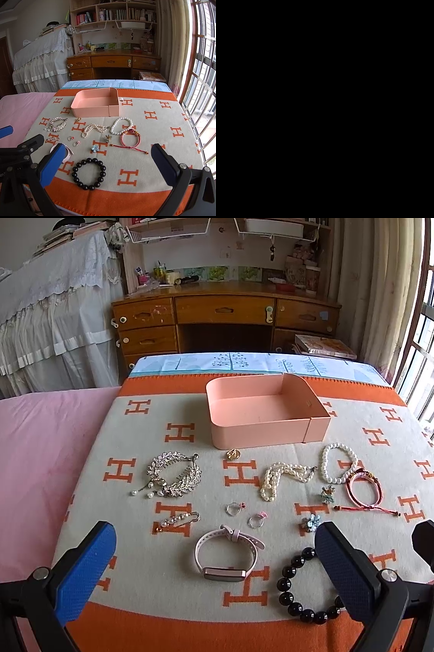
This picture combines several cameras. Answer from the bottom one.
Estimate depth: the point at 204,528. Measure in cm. The depth is 25.4 centimeters.
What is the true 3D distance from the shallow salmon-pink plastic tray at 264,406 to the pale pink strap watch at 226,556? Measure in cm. Around 26.5 centimeters.
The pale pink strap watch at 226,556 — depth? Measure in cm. It's about 22.9 centimeters away.
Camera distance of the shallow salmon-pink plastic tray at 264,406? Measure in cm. The camera is 41.0 centimeters from the shallow salmon-pink plastic tray at 264,406.
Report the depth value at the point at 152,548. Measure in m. About 0.237 meters.
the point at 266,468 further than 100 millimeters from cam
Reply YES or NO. YES.
